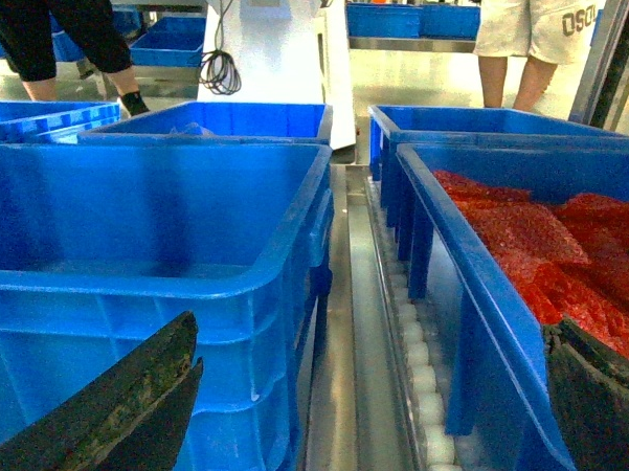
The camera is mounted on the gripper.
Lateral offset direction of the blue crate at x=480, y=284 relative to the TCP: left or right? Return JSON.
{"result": "right"}
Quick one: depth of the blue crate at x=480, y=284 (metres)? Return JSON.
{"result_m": 0.224}
